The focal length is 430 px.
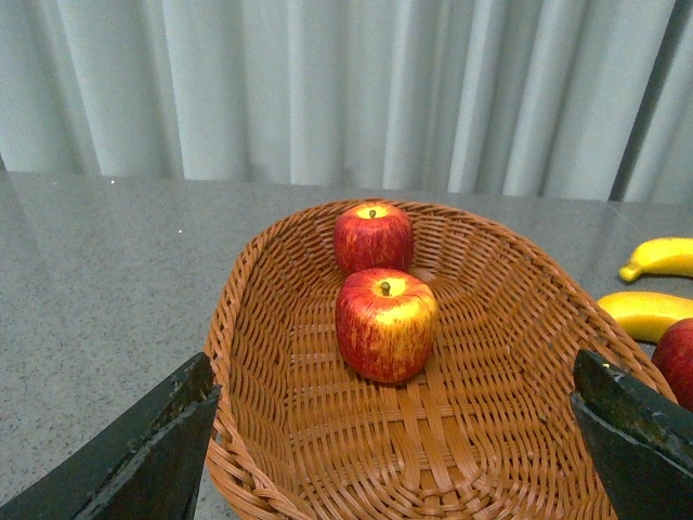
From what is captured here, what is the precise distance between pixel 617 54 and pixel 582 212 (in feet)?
0.680

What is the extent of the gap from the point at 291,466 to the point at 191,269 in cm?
26.4

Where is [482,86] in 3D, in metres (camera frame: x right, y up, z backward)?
(0.185, 0.245, -0.583)

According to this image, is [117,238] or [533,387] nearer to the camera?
[533,387]

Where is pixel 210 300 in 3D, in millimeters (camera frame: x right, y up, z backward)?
(-122, -31, -390)

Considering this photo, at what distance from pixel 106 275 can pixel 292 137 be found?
1.072 ft

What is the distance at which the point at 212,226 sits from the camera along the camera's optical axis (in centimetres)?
52.6

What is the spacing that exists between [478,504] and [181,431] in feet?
0.633

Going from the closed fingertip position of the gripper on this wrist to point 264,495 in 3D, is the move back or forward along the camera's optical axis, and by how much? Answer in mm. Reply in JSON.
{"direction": "forward", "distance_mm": 56}

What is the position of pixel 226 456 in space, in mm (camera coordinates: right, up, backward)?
(-48, -76, -172)

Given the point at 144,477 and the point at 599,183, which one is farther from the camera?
the point at 599,183

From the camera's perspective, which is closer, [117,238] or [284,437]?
[284,437]

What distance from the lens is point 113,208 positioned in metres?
0.573

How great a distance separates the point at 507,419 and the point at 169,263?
1.151ft

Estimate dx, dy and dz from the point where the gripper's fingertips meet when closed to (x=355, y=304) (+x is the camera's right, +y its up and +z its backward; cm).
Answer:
(-0.3, -0.2, -16.8)

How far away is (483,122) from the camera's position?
2.018 ft

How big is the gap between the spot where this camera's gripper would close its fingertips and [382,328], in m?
0.162

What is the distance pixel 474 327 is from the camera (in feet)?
1.130

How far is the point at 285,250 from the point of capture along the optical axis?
37.3 centimetres

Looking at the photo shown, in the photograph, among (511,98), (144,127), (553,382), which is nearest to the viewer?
(553,382)

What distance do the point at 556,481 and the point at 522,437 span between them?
31 mm

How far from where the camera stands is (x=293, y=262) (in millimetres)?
381

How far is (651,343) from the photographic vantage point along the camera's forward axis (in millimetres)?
351

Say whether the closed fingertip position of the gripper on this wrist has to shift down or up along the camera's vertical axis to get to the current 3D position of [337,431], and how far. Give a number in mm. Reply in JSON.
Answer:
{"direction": "down", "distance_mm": 76}

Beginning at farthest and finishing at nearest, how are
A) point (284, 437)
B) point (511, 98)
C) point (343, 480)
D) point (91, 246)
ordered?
point (511, 98), point (91, 246), point (284, 437), point (343, 480)

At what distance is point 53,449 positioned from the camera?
0.831 ft

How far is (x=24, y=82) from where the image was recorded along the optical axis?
0.622m
